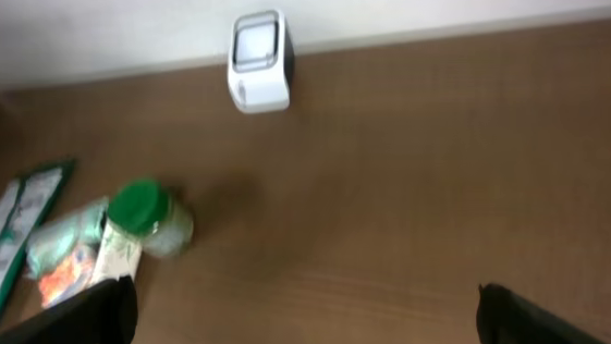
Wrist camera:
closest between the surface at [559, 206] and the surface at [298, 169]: The surface at [559, 206].
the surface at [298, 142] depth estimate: 19.4 inches.
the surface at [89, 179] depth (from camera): 22.4 inches.
